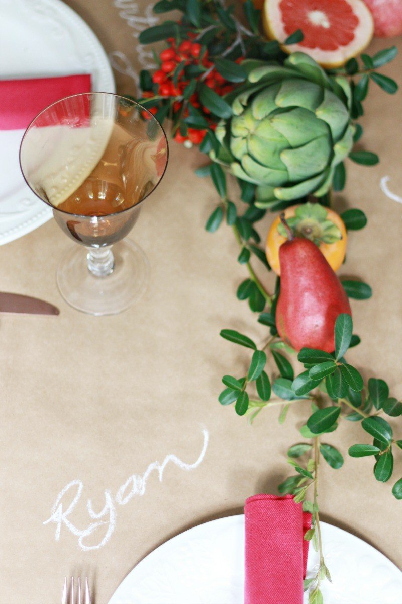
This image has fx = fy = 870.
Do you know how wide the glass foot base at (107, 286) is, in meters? 0.073 metres
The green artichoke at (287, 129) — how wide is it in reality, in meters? 0.102 metres
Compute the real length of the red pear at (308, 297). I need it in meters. 0.081 metres
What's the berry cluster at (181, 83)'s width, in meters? 0.074 metres
